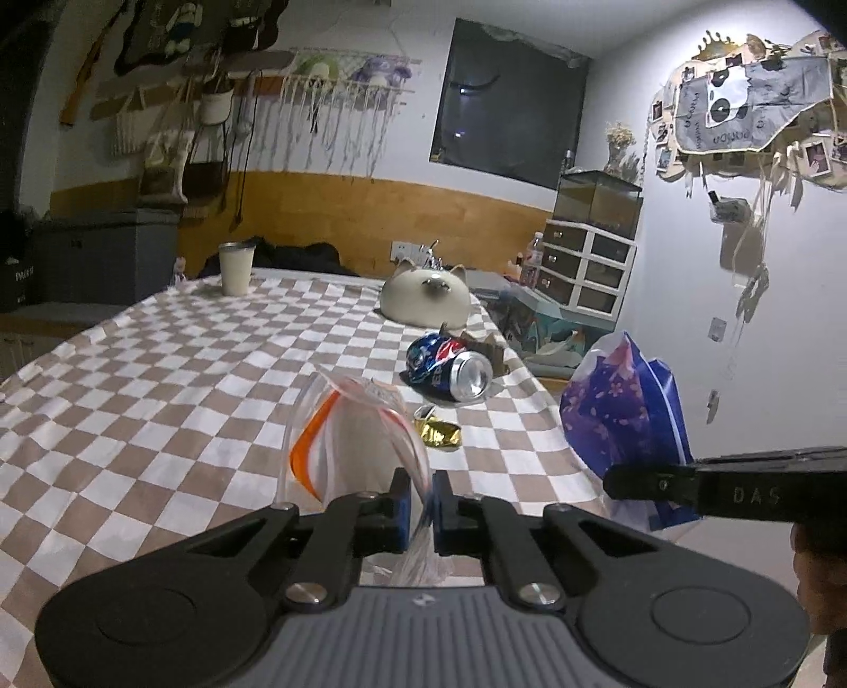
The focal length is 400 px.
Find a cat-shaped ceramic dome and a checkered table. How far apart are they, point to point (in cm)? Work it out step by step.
Cat-shaped ceramic dome: pixel (426, 298), depth ≈ 70.7 cm
Checkered table: pixel (158, 370), depth ≈ 40.2 cm
Gap across the image ≈ 35.5 cm
Depth gap = 70.7 - 40.2 = 30.5 cm
Distance = √(gap across the image² + depth gap²) = √(35.5² + 30.5²) = 46.8 cm
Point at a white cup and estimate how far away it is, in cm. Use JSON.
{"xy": [235, 267], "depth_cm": 71.3}
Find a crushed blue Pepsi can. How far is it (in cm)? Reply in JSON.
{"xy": [450, 367], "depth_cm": 44.9}
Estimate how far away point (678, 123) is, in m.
0.822
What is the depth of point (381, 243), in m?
1.607
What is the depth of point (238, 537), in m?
0.078
